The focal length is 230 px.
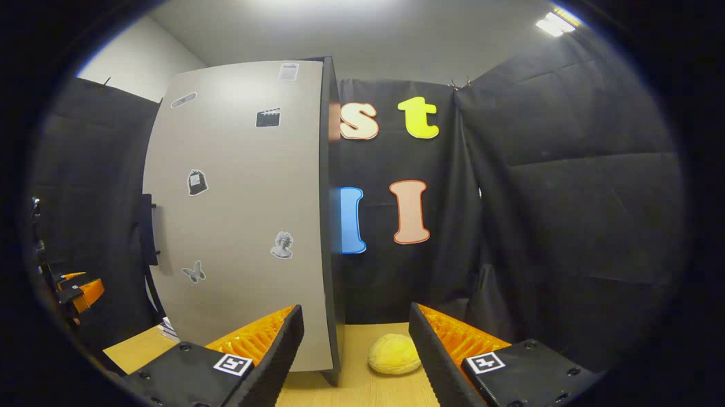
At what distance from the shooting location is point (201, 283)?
0.285 meters

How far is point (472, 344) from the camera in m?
0.082

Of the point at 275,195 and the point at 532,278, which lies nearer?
the point at 275,195

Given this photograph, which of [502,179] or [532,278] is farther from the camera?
[502,179]

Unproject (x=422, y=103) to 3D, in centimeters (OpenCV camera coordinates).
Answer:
(27.3, -51.1, 88.4)

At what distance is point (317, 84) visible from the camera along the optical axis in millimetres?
330

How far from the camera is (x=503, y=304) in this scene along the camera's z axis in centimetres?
54.7

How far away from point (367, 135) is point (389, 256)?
0.539 meters

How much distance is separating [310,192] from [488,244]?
65.8 centimetres

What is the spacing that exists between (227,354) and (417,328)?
112 millimetres

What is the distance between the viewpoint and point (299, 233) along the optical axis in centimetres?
31.4

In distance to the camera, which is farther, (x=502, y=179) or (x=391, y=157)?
(x=391, y=157)

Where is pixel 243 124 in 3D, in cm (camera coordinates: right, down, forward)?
(-19.5, -15.3, 31.1)

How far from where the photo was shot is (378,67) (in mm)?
947

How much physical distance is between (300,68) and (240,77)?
12.0 cm

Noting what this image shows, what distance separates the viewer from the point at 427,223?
2.672ft

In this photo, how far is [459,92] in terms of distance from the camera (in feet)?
2.755

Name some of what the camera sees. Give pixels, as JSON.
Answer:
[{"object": "table", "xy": [361, 403]}]
